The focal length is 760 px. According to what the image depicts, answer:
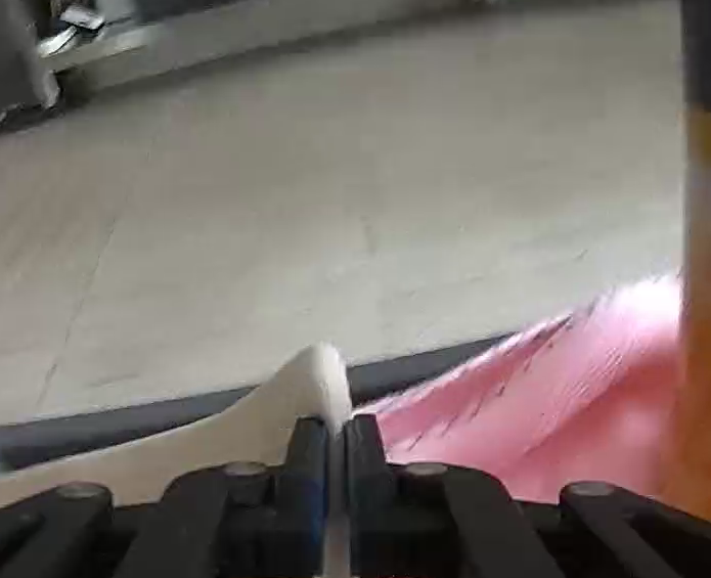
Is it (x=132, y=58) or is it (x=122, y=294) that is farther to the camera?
(x=132, y=58)

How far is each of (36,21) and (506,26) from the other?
1194 millimetres

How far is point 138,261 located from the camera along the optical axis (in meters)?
1.074

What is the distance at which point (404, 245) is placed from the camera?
38.35 inches

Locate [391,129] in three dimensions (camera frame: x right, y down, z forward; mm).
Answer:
(60, -265, 1255)

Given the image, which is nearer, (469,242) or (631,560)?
(631,560)

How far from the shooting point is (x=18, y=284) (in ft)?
3.569

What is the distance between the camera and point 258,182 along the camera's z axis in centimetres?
119.0

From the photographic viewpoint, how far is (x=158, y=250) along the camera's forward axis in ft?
3.553

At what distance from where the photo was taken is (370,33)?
66.64 inches

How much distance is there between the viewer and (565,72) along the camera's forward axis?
1.318 metres

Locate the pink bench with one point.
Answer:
(543,375)

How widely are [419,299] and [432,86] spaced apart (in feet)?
2.060

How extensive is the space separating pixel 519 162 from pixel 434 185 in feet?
0.436

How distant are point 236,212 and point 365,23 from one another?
0.852 meters

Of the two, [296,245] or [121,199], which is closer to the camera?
[296,245]

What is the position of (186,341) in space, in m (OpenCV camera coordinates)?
(-0.202, 0.063, 0.901)

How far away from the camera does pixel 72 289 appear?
1.048 metres
